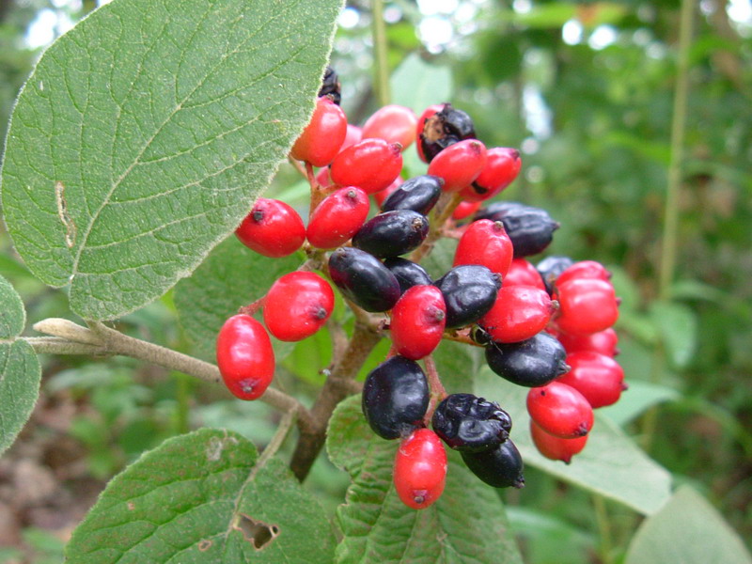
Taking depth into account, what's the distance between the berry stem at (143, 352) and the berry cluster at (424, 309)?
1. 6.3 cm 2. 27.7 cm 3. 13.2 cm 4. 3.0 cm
4. 3.0 cm
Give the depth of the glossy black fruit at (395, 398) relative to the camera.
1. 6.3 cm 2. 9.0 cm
2. 9.0 cm
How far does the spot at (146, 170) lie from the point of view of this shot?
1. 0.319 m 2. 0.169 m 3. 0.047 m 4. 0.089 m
4. 0.089 m
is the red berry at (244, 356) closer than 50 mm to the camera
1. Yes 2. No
2. No
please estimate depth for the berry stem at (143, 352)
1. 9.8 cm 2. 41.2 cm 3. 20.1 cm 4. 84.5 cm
1. 9.8 cm
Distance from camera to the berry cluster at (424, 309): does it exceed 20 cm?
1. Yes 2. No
2. No
